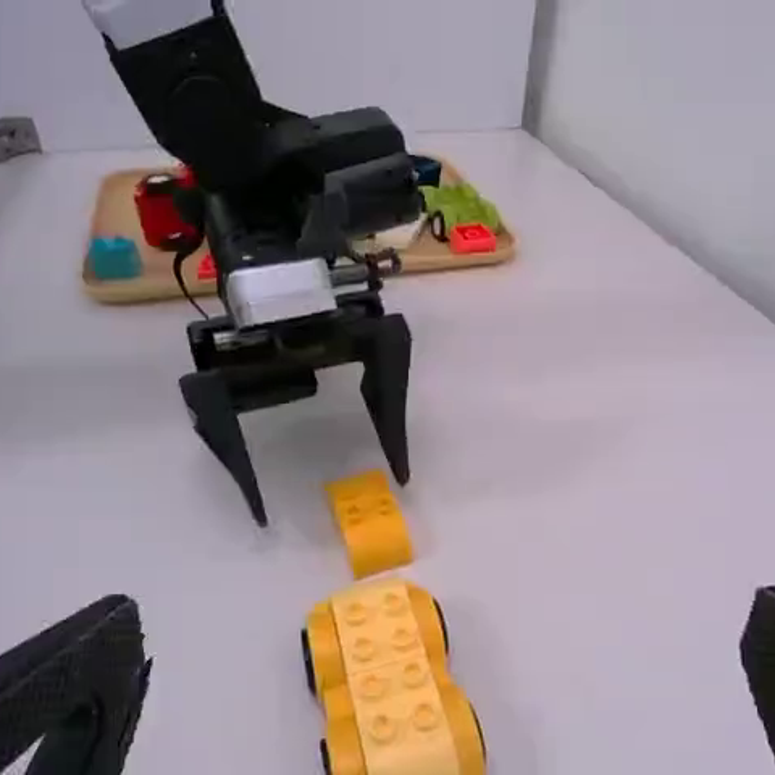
Is the yellow car at pixel (373, 641) within a radius of 0.4 m around the gripper fingertips?
yes

what sideways move puts the gripper in line with the block at pixel (367, 515)?
Best guess: 0.040 m left.

